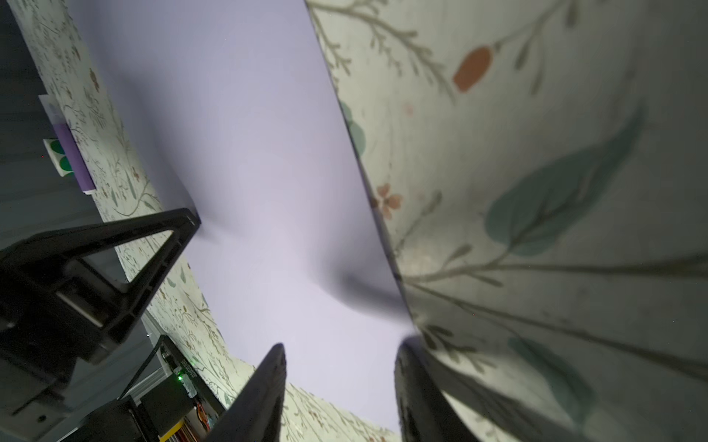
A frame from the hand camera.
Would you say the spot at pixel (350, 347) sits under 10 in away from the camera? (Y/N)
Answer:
Y
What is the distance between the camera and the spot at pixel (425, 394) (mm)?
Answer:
68 mm
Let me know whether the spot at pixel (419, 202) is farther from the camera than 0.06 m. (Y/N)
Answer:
Y
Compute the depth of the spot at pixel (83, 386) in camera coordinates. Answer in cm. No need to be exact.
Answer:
55 cm
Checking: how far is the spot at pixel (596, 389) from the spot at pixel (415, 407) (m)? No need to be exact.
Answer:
0.04 m
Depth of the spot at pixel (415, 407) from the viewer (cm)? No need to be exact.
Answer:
7 cm
